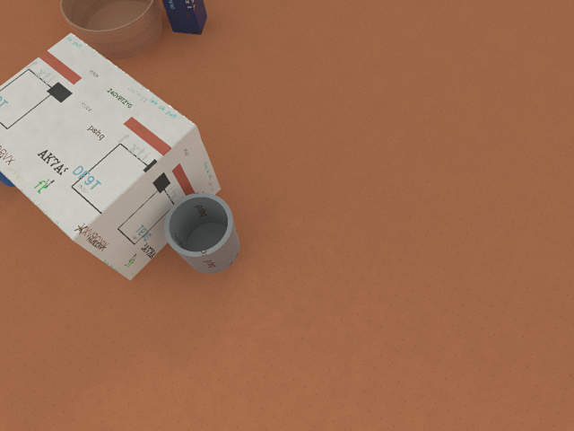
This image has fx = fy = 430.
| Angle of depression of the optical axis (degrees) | 67° |
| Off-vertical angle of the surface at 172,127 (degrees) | 90° |
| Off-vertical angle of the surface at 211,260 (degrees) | 2° |
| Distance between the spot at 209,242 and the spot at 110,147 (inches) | 4 in |
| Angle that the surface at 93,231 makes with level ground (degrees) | 90° |
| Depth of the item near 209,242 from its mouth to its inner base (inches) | 2 in |
